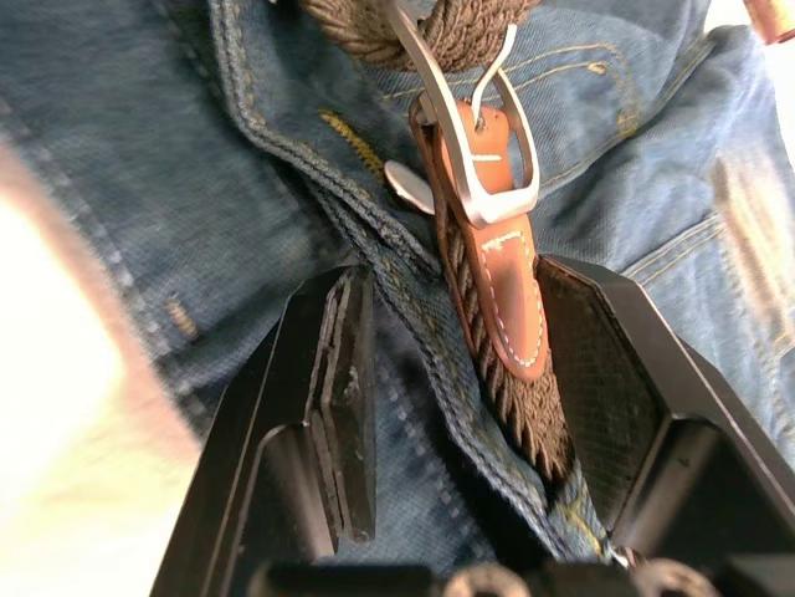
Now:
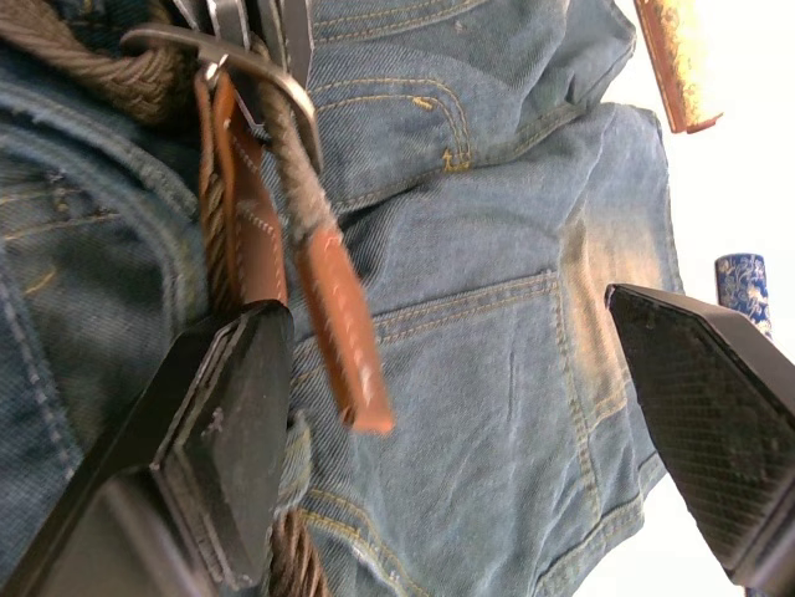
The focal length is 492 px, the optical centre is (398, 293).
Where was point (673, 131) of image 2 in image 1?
[765, 43]
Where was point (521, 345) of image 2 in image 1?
[705, 295]
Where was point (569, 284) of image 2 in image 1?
[725, 225]
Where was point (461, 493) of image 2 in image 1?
hidden
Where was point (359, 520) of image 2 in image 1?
hidden
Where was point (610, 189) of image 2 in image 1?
[737, 120]
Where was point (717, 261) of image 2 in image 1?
out of view
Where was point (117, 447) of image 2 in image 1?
on the gripper
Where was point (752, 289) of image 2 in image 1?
out of view
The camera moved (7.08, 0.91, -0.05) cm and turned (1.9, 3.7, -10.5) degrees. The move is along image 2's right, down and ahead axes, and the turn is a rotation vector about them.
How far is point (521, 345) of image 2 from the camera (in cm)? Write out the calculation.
In image 1: (705, 295)
Lens distortion: small
Corrected for the turn = (705, 295) rotated by (-1.9, -3.7, 10.5) degrees = (657, 362)
Parallax in x = 657 - 521 = 136 px
Pixels from centre = 657 - 398 = 259 px
Depth = (focal length * move right - pixels from centre * move ahead) / parallax = (492 * 7.08 - 259 * (-0.05)) / 136 = (3483.36 - (-12.95)) / 136 = 3496.31 / 136 = 25.7 cm
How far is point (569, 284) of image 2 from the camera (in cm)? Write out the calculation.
In image 1: (725, 225)
Lens distortion: small
Corrected for the turn = (725, 225) rotated by (-1.9, -3.7, 10.5) degrees = (686, 299)
Parallax in x = 686 - 569 = 117 px
Pixels from centre = 686 - 398 = 288 px
Depth = (focal length * move right - pixels from centre * move ahead) / parallax = (492 * 7.08 - 288 * (-0.05)) / 117 = (3483.36 - (-14.4)) / 117 = 3497.76 / 117 = 29.9 cm
